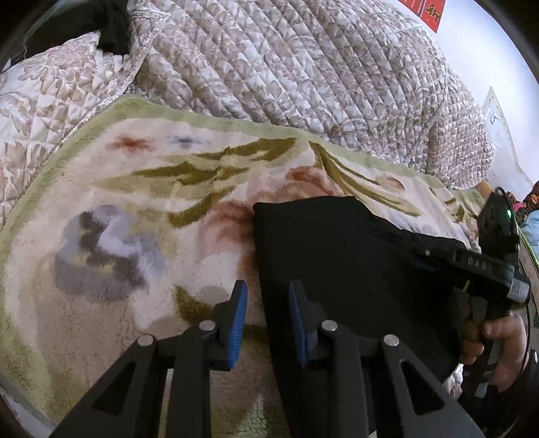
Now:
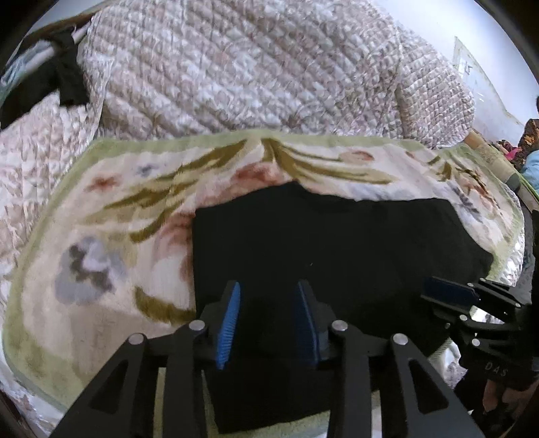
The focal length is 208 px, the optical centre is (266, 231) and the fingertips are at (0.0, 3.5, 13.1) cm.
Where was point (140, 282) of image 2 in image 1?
[183, 281]
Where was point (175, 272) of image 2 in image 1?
[231, 275]
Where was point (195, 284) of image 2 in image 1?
[261, 293]
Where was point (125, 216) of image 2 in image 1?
[161, 190]
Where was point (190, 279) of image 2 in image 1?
[251, 286]
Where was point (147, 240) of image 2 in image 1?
[189, 226]
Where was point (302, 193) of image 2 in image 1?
[365, 211]
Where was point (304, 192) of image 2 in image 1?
[367, 210]
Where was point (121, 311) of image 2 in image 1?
[159, 319]
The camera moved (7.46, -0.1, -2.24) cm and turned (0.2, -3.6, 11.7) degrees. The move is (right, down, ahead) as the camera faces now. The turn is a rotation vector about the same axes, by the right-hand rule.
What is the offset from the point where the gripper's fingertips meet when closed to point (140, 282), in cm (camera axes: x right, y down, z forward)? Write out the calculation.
Same point in image 1: (183, 281)
Lens distortion: too large to triangulate
Depth by eye ≈ 16.2 cm
Right of the camera ≈ -11.6 cm
Down from the camera ≈ 4.7 cm
From the fingertips = (right, down, depth) − fingertips = (-11.6, 4.7, 16.2) − (0.0, 3.5, 13.1) = (-11.6, 1.2, 3.1) cm
Would the fingertips close on that exact spot? no
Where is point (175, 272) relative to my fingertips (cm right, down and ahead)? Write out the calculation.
Same point in image 1: (231, 275)
Lens distortion: too large to triangulate
Depth by eye ≈ 17.6 cm
Right of the camera ≈ -8.4 cm
Down from the camera ≈ 3.8 cm
From the fingertips = (right, down, depth) − fingertips = (-8.4, 3.8, 17.6) − (0.0, 3.5, 13.1) = (-8.4, 0.3, 4.5) cm
Would the fingertips close on that exact spot? no
